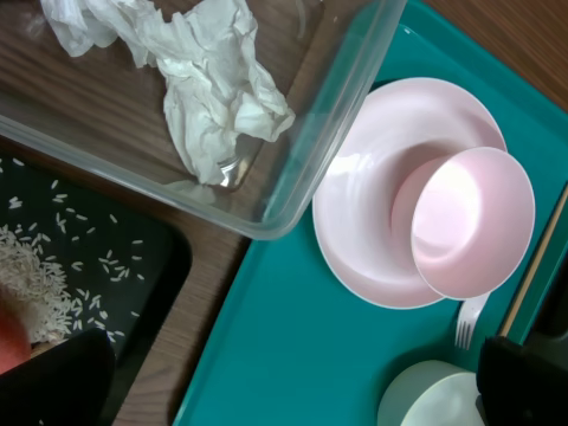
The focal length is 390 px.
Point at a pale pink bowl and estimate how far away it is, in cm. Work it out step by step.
Location: (465, 199)
Opposite edges: (397, 245), (534, 204)
Size in pixels = sqrt((534 - 397)^2 + (245 - 204)^2) = 143 px
Actual size: about 11.6 cm
Distance from the camera = focal length * actual size / size in pixels = 390 * 11.6 / 143 = 31.6 cm
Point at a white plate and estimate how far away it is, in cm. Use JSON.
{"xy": [423, 120], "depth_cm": 31.7}
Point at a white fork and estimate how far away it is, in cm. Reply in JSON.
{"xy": [468, 315], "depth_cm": 36.4}
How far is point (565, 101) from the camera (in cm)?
37.4
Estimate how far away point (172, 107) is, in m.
0.25
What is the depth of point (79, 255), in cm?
25.2
